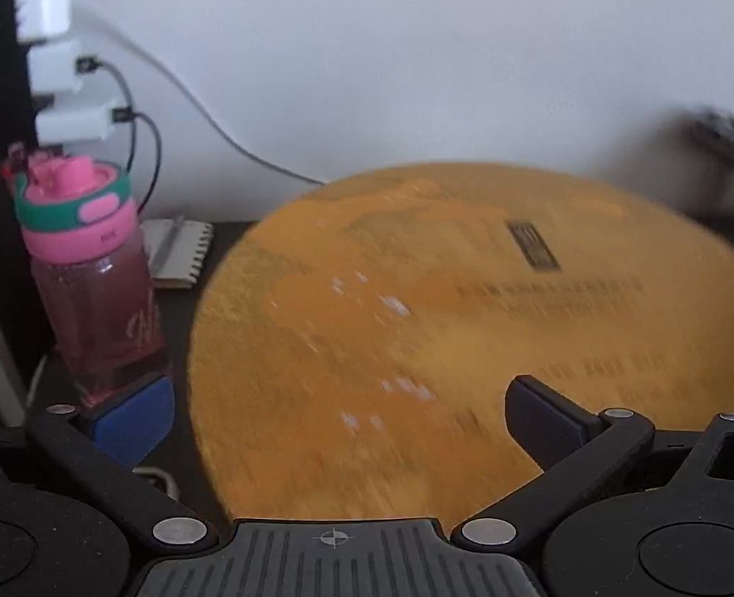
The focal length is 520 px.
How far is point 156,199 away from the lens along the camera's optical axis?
52.8cm

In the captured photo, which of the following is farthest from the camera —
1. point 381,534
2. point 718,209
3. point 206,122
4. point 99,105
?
point 718,209

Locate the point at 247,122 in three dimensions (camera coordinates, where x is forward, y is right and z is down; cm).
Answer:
(49.6, -11.9, -17.6)

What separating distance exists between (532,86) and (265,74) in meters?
0.281

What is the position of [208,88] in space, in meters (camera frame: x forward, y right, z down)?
(0.468, -0.155, -0.204)

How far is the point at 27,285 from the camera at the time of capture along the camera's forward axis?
1.363ft

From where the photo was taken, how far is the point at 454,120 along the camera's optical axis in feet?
1.723

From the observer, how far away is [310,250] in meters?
0.278

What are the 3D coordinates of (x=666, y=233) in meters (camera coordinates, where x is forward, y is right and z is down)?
(0.336, 0.219, -0.044)

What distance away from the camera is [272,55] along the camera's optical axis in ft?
1.510

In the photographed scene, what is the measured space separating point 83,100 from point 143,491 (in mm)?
416

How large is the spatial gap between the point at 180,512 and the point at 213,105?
19.13 inches

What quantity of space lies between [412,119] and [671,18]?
1.136 ft

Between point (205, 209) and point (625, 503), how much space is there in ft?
1.765

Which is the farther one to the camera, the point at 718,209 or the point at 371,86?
the point at 718,209

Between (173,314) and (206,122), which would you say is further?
(206,122)

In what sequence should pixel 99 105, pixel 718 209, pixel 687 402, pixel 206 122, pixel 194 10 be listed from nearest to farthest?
pixel 687 402
pixel 99 105
pixel 194 10
pixel 206 122
pixel 718 209

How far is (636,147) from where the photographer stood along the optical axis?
569mm

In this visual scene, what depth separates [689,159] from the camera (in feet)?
1.925

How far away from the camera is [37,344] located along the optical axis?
0.429 meters

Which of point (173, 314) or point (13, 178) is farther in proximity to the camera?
point (173, 314)

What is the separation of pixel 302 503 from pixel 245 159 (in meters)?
0.415

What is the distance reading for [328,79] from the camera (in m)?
0.483
